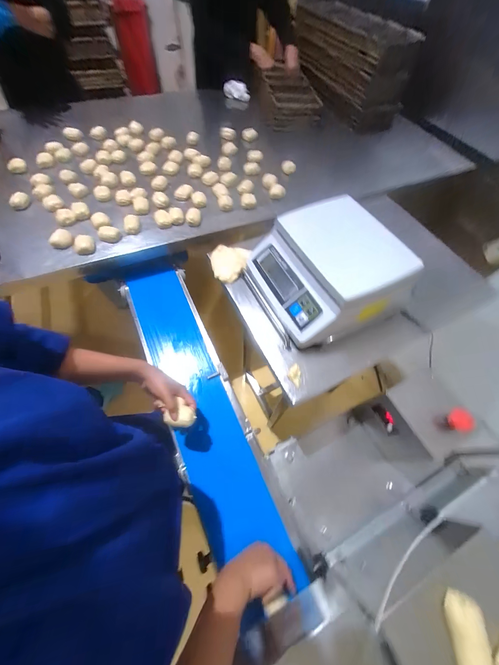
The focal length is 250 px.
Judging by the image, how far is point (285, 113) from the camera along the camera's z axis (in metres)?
1.048

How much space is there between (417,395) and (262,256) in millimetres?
574

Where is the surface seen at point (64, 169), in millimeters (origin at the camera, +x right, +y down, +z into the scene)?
(-637, -563, 848)

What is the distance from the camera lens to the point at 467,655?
0.305 metres

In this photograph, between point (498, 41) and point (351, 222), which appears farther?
point (498, 41)

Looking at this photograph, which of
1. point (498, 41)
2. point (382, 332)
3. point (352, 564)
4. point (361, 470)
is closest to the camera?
point (352, 564)

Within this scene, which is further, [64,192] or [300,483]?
[64,192]

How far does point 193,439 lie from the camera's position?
58.8 cm

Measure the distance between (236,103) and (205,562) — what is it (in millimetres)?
1860

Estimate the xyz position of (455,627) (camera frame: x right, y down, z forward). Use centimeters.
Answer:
(26.9, 38.5, 32.0)

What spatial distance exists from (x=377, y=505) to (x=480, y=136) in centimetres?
149.9

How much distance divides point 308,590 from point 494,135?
66.26 inches

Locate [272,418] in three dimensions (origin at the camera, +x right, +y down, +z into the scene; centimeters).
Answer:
(11.3, 43.2, 123.1)

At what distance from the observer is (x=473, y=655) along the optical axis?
0.306 m

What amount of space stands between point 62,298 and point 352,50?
5.562 feet

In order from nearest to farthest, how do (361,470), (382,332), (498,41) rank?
(361,470), (382,332), (498,41)

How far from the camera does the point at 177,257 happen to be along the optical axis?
0.800 metres

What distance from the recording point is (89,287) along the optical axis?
4.588 ft

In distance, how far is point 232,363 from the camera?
127.9 cm

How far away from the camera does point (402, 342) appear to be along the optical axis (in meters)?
0.690

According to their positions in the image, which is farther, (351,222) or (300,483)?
(300,483)

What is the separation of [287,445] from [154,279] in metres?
0.631

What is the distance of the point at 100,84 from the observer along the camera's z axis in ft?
6.072
